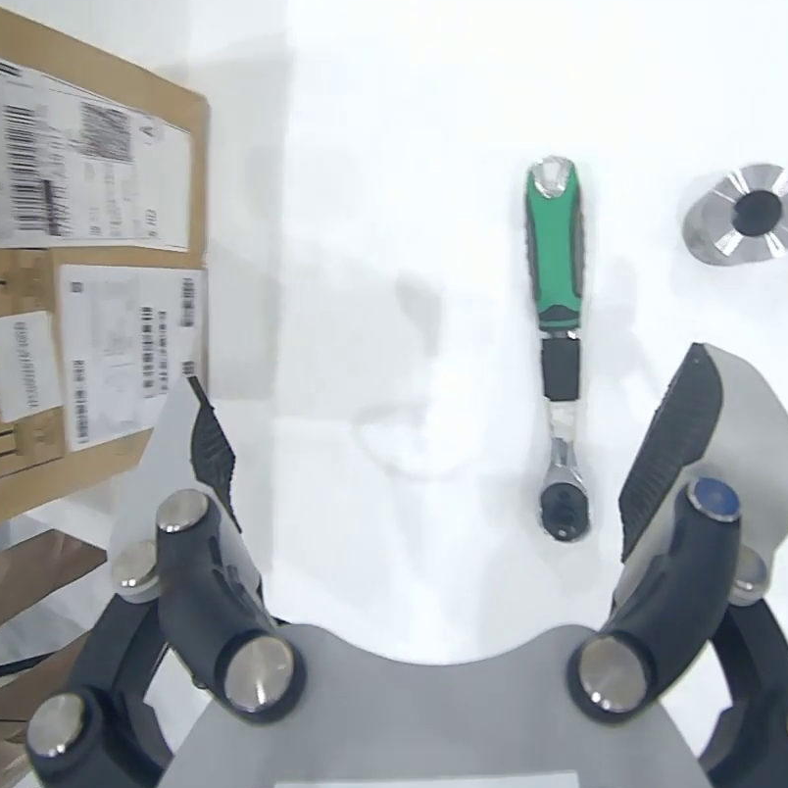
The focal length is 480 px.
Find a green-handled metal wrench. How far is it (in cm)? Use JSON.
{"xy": [553, 191], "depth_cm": 22.8}
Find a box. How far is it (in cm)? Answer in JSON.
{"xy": [17, 180], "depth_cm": 20.7}
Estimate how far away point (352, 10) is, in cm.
26.3
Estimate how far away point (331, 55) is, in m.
0.270
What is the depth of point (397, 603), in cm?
30.5
